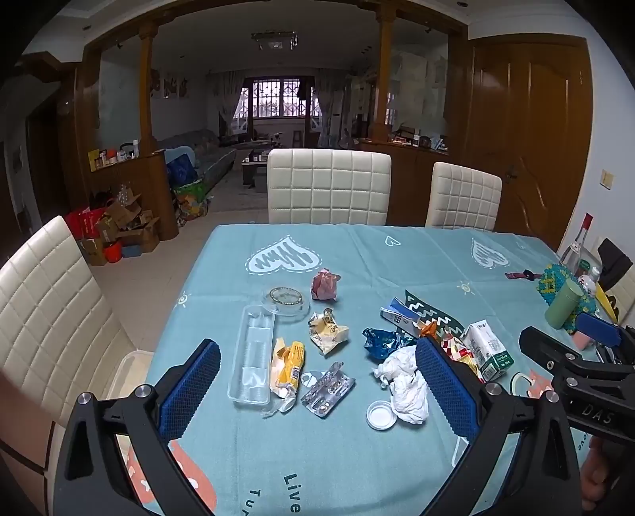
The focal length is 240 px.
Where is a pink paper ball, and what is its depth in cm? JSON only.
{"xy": [324, 284], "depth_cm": 40.9}
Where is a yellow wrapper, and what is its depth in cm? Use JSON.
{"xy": [287, 364], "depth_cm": 30.9}
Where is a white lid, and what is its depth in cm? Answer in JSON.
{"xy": [380, 415], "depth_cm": 26.9}
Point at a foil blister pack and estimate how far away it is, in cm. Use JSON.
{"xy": [327, 389], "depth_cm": 29.9}
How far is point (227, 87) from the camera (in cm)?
425.1
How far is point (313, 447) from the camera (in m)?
0.234
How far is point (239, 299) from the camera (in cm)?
43.5
